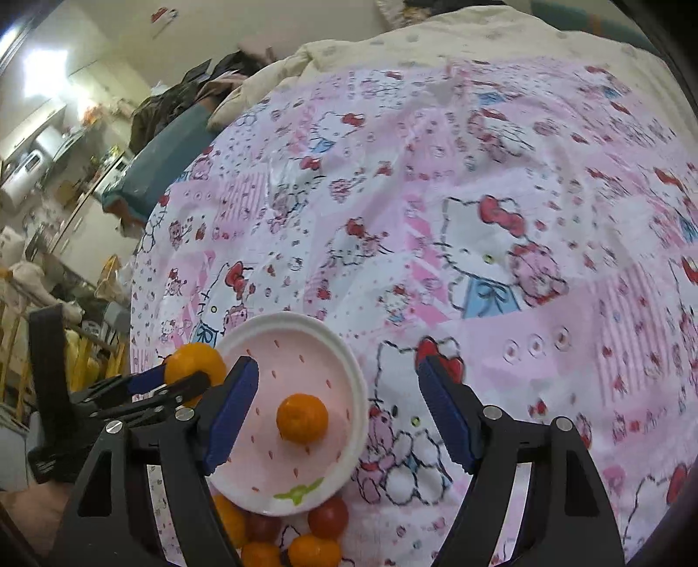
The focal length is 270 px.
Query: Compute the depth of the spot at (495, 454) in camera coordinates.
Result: The spot at (495, 454) has a depth from the camera of 5.4 cm.
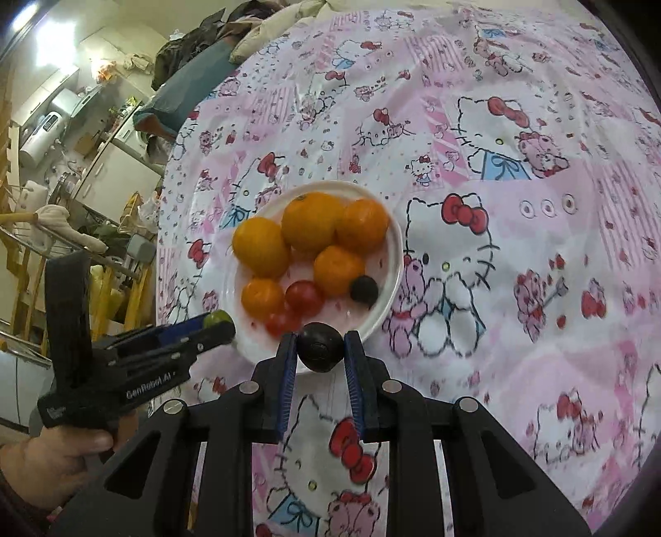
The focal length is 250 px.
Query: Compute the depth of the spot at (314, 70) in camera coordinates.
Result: The spot at (314, 70) has a depth from the camera of 35.5 cm.
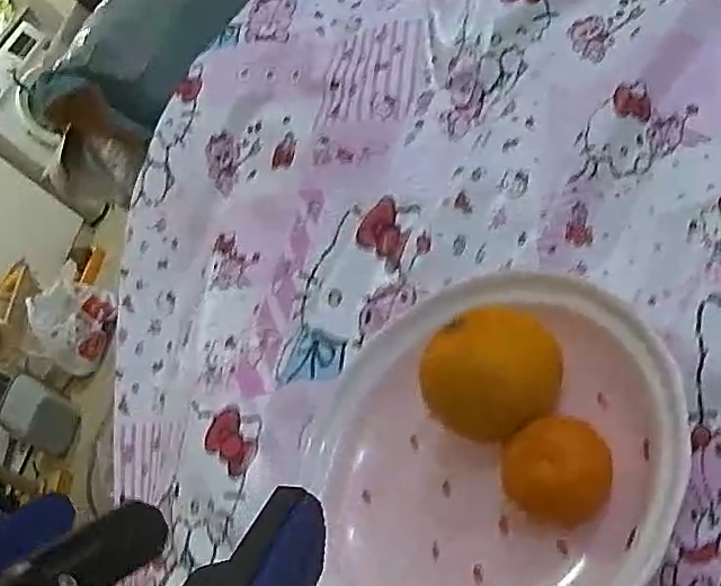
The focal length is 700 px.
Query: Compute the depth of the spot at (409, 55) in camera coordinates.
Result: The spot at (409, 55) has a depth from the camera of 53.1 cm.
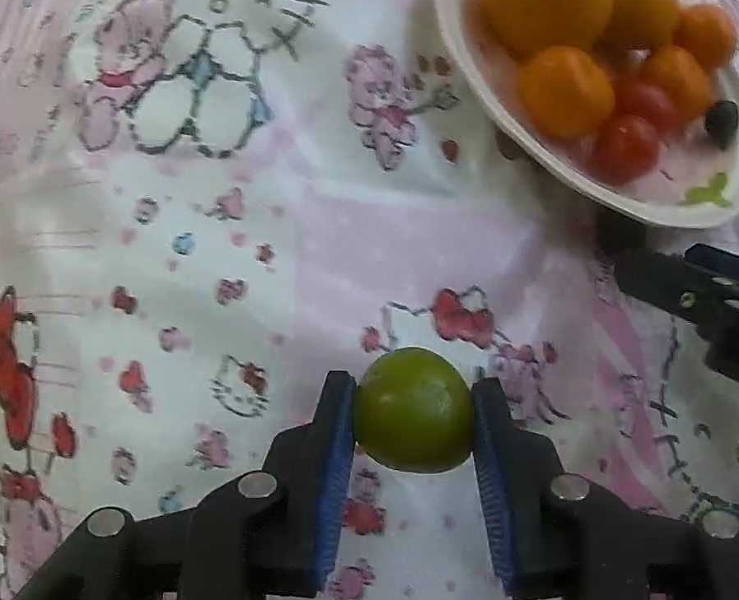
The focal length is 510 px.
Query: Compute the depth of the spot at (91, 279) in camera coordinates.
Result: The spot at (91, 279) has a depth from the camera of 14.9 cm.
